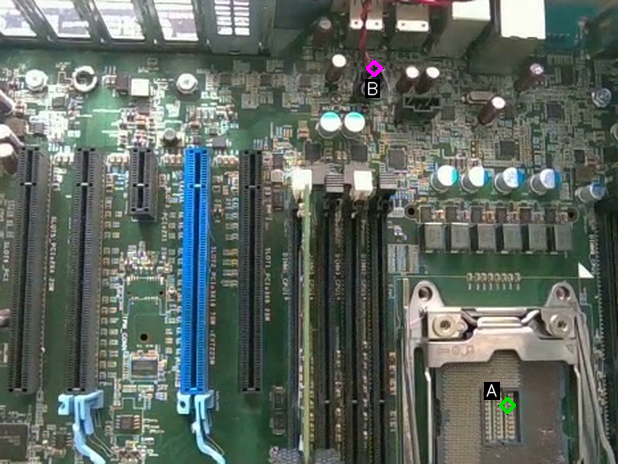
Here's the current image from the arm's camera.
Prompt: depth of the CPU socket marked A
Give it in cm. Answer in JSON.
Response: {"answer_cm": 20.0}

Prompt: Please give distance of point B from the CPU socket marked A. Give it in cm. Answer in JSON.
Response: {"answer_cm": 13.8}

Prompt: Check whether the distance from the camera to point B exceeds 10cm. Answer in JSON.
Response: {"answer": true}

